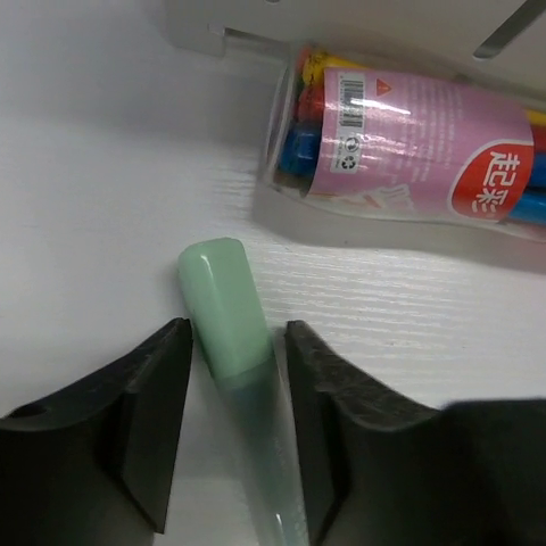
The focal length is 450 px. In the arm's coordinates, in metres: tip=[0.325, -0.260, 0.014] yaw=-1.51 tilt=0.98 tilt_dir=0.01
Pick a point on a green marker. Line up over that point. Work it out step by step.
Green marker: at (224, 299)
Spot straight below the gripper: (234, 327)
Error right in the picture ≈ -0.004 m
Error up in the picture ≈ 0.008 m
Picture right, in the arm's axes = (cos(yaw), sin(yaw)) = (cos(-1.51), sin(-1.51)) = (0.061, -0.998)
Picture up, in the arm's axes = (-sin(yaw), cos(yaw)) = (0.998, 0.061)
Move = error right · picture right + error up · picture up = -0.004 · (0.061, -0.998) + 0.008 · (0.998, 0.061) = (0.008, 0.004) m
Target = tip + move = (0.325, -0.260) + (0.008, 0.004) = (0.333, -0.256) m
Length of the move = √(0.008² + 0.004²) = 0.009 m
Already lined up (within 0.02 m)? 0.009 < 0.02, so yes
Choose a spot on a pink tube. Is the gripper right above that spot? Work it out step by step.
Pink tube: at (420, 148)
Spot straight below the gripper: (234, 327)
Error right in the picture ≈ 0.047 m
Error up in the picture ≈ 0.047 m
Picture right, in the arm's axes = (cos(yaw), sin(yaw)) = (cos(-1.51), sin(-1.51)) = (0.061, -0.998)
Picture up, in the arm's axes = (-sin(yaw), cos(yaw)) = (0.998, 0.061)
Move = error right · picture right + error up · picture up = 0.047 · (0.061, -0.998) + 0.047 · (0.998, 0.061) = (0.050, -0.044) m
Target = tip + move = (0.325, -0.260) + (0.050, -0.044) = (0.375, -0.304) m
Length of the move = √(0.050² + (-0.044)²) = 0.067 m
Lined up (within 0.02 m)? 0.067 ≥ 0.02, so no
